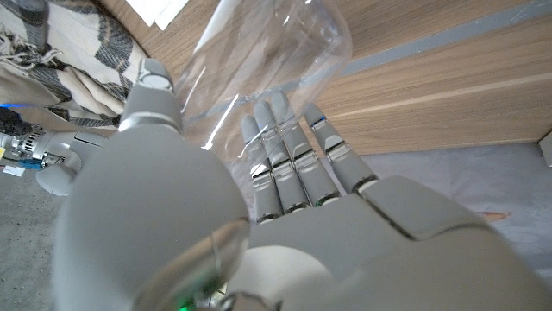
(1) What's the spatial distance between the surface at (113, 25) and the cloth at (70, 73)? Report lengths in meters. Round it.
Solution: 0.18 metres
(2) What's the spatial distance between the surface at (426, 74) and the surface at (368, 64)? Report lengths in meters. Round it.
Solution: 0.08 metres
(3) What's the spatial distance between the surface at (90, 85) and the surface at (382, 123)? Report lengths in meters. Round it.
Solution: 0.56 metres
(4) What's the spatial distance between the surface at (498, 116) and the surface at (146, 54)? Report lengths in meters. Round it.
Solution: 0.56 metres
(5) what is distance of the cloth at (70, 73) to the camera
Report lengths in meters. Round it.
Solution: It's roughly 0.35 metres from the lens.
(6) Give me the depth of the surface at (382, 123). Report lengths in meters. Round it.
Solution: Maybe 0.36 metres.
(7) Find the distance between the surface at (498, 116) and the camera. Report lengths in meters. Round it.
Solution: Its depth is about 0.30 metres.
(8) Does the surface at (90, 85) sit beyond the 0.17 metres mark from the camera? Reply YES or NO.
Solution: YES
